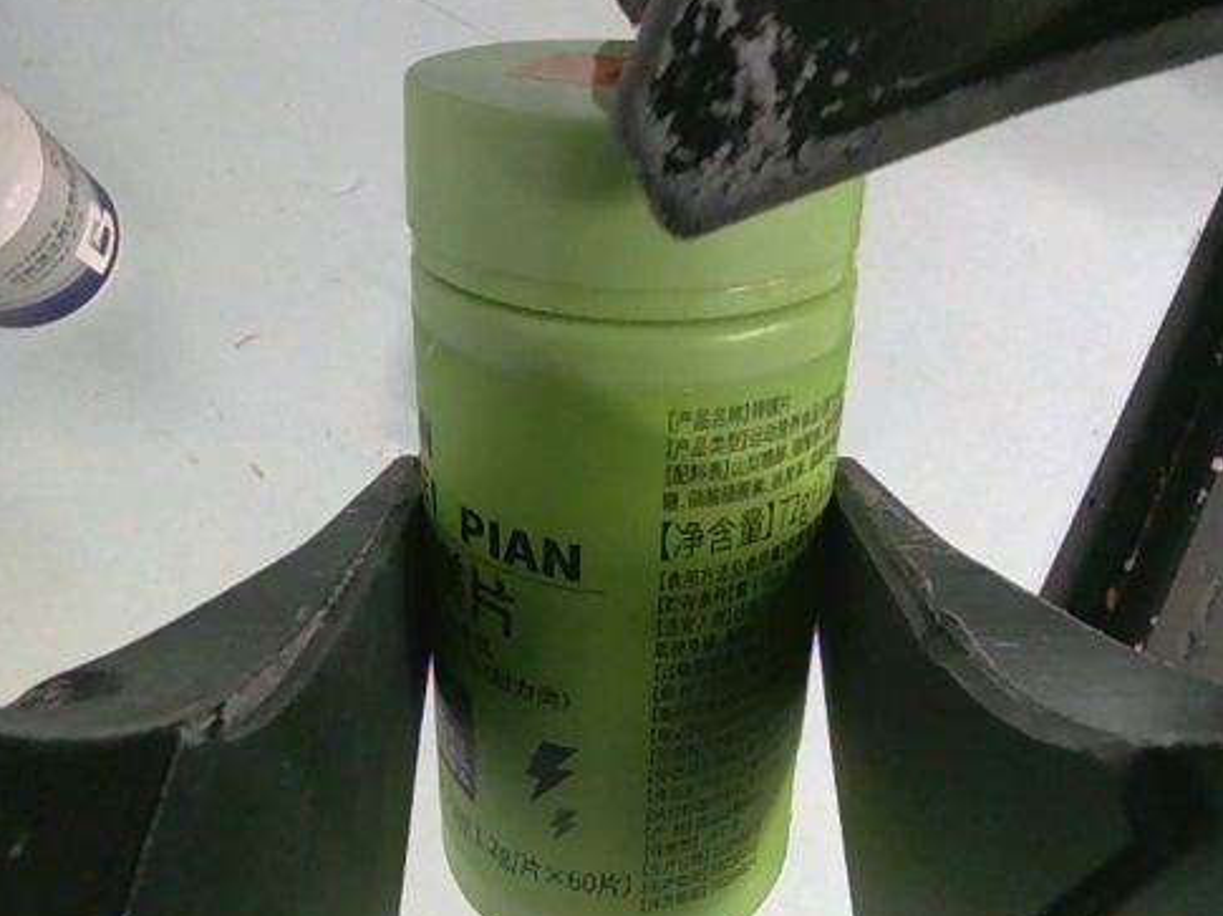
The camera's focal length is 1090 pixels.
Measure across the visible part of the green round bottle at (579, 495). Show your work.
Real size ≈ 4.5 cm
Endpoints: (422, 495), (828, 495)
Size in pixels = 828 - 422 = 406 px
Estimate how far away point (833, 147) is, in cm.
7.8
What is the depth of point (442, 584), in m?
0.12
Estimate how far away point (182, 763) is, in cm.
6.3
